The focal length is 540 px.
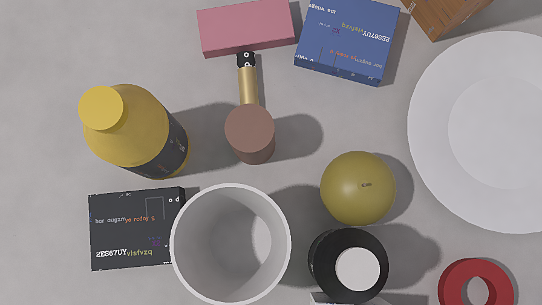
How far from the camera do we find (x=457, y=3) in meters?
0.457

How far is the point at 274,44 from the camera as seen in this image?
1.752ft

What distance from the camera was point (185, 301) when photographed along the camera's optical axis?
1.670ft

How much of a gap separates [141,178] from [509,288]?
13.97 inches

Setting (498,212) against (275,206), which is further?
(498,212)

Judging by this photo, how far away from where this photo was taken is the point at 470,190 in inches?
20.07

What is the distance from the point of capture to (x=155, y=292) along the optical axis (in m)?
0.511

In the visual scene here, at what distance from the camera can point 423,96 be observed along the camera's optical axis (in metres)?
0.519

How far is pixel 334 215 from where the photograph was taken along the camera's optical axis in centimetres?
48.0

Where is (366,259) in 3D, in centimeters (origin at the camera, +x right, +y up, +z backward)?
(6.7, -7.5, -38.2)

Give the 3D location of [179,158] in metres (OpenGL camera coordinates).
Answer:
(-0.083, -0.006, -0.491)

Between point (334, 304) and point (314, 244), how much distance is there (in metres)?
0.059

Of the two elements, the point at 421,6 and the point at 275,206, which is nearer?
the point at 275,206

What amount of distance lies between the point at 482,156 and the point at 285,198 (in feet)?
0.631

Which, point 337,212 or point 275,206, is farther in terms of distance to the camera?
point 337,212

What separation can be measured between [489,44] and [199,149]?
29.9 centimetres

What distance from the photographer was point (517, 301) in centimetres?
50.4

